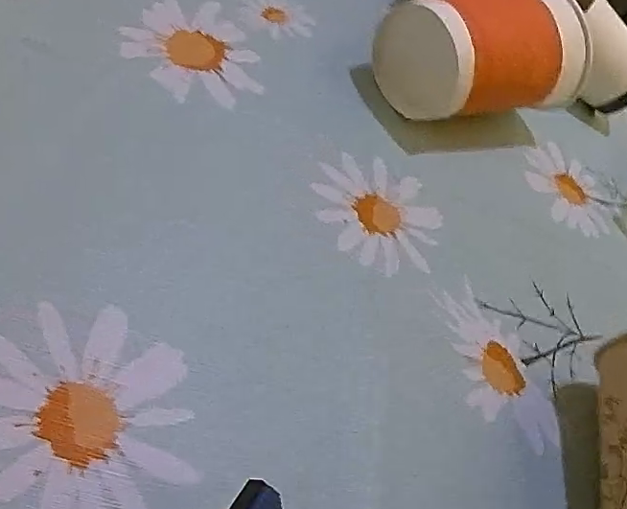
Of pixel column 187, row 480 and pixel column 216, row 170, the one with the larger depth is pixel column 216, row 170.
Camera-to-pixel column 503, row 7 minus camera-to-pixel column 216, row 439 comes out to 0.085 metres.
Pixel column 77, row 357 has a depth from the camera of 0.155 metres.
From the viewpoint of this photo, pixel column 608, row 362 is 0.187 metres away.
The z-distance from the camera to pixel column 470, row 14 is 0.232 metres.
